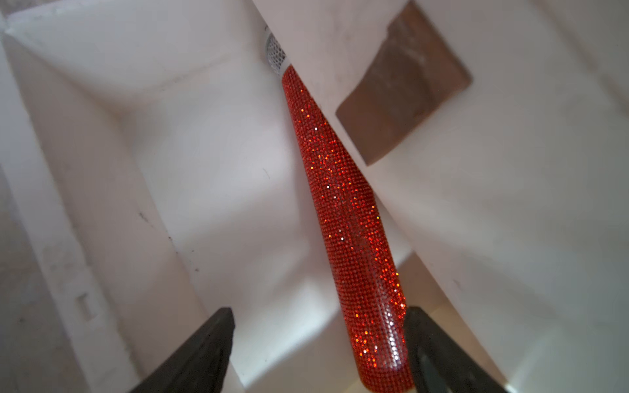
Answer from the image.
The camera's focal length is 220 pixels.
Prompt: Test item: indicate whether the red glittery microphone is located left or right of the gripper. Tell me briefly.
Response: It's right for the red glittery microphone.

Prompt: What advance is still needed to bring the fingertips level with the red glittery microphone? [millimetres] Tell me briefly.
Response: The red glittery microphone: 24 millimeters.

